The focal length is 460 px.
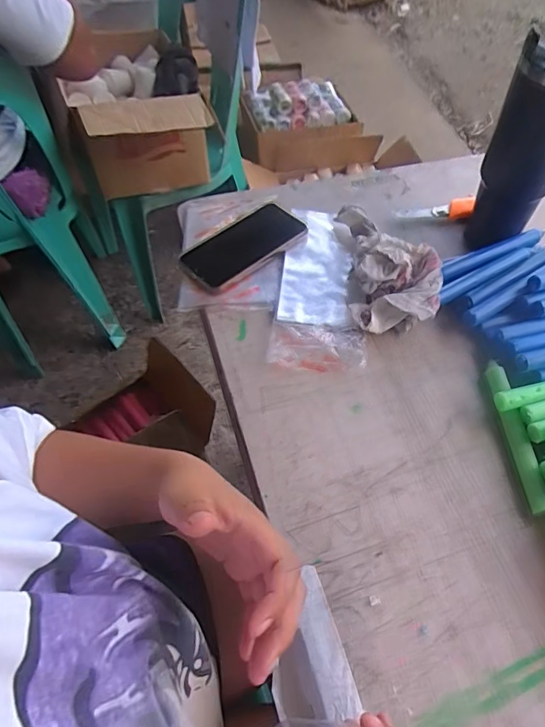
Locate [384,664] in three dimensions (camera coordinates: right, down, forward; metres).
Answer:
(0.087, 0.234, 0.330)

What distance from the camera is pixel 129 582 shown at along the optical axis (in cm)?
30.3

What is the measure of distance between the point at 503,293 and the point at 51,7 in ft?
2.667

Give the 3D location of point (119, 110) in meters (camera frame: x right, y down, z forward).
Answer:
(-0.290, -0.491, 1.006)

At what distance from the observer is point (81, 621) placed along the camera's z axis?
0.252 metres

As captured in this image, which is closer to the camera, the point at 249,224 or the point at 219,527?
the point at 219,527

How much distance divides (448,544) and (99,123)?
0.993 metres

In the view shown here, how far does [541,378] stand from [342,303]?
0.757ft

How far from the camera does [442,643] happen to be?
33.6 centimetres

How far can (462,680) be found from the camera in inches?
12.60

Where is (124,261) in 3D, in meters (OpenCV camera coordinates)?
(-0.491, -0.339, 1.706)

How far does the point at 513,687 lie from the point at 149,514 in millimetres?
313

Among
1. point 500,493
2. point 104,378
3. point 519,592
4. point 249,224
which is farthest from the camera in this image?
point 104,378

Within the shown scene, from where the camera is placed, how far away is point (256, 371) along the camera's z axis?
49.7cm

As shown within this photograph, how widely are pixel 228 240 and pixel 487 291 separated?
0.325 m

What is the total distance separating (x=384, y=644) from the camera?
33.8 cm

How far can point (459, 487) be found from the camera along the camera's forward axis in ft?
1.346

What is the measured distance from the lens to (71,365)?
1.426m

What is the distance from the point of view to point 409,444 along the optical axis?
1.448ft

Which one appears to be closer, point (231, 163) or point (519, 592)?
point (519, 592)

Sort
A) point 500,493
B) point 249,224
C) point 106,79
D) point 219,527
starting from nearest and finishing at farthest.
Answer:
point 219,527
point 500,493
point 249,224
point 106,79

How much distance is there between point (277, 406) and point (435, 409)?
16.5 cm

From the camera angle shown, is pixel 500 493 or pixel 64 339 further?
pixel 64 339
